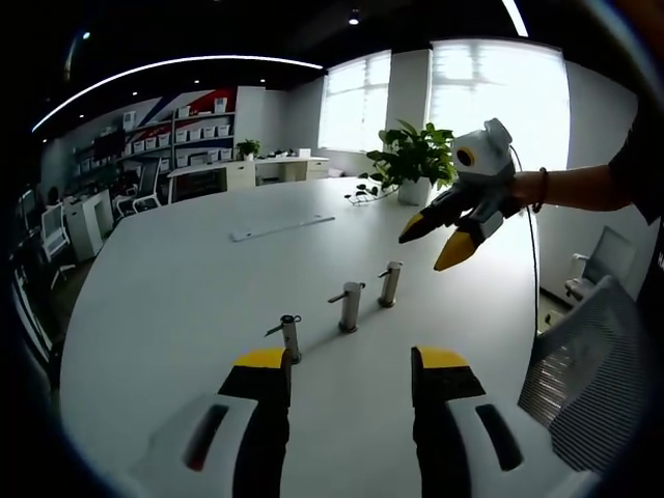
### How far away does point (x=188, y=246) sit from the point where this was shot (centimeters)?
Roughly 41.3cm.

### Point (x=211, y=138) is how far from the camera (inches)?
Roughly 147.9in.

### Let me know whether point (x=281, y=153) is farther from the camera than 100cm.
Yes.

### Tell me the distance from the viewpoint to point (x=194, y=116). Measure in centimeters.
Roughly 326.5cm.

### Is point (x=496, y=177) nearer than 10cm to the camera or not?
No.

